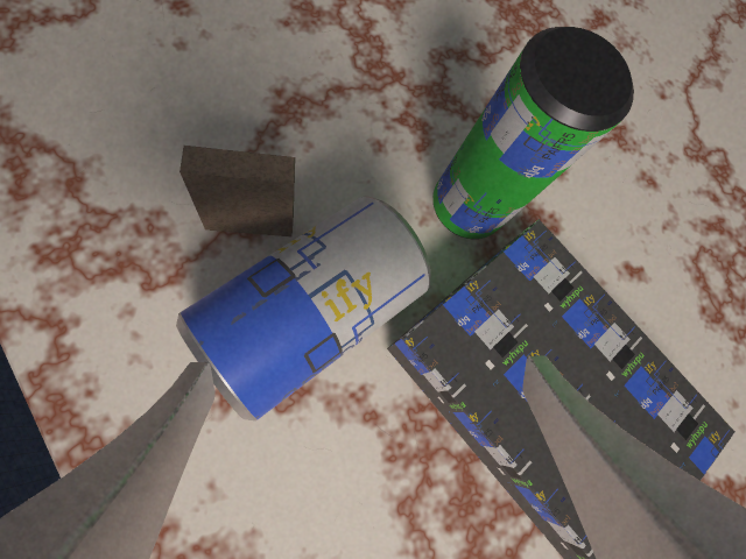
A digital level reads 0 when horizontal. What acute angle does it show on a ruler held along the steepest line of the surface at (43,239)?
0 deg
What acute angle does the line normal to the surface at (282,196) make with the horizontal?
0 deg
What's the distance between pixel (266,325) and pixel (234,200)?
7.6 cm
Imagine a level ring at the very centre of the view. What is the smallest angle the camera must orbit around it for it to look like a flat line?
71 deg
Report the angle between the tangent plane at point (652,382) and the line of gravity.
90 deg
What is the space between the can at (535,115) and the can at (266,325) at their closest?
4.7 cm
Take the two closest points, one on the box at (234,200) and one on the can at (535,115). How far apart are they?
9.3 cm
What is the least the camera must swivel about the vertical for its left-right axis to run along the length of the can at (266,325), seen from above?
38 deg
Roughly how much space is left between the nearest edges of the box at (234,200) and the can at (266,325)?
1.4 cm
